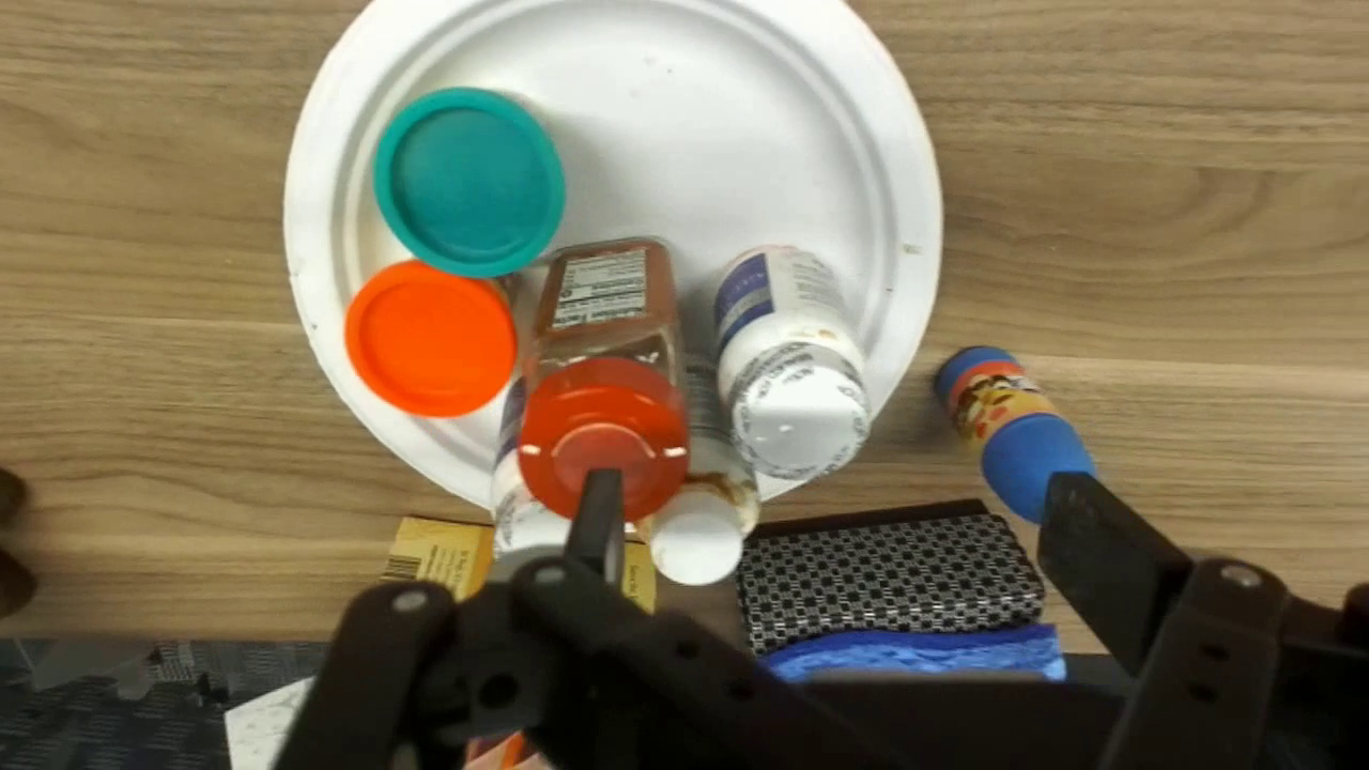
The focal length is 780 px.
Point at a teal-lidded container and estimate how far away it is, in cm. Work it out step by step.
Location: (467, 162)
Edges: (374, 182), (564, 182)
Size in pixels = 564 - 374 = 190 px
Actual size ≈ 5.0 cm
Depth = focal length * actual size / size in pixels = 780 * 5.0 / 190 = 20.5 cm
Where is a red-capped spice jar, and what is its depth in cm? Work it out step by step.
Location: (605, 418)
Edges: (527, 379), (681, 379)
Size in pixels = 681 - 527 = 154 px
Actual size ≈ 4.1 cm
Depth = focal length * actual size / size in pixels = 780 * 4.1 / 154 = 20.8 cm
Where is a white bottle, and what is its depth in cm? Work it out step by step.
Location: (791, 362)
Edges: (719, 372), (861, 353)
Size in pixels = sqrt((861 - 719)^2 + (372 - 353)^2) = 143 px
Actual size ≈ 4.2 cm
Depth = focal length * actual size / size in pixels = 780 * 4.2 / 143 = 22.9 cm
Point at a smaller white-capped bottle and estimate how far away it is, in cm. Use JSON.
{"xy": [529, 527], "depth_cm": 22.6}
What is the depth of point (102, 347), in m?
0.29
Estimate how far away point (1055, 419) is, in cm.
26.2
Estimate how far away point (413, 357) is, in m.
0.24
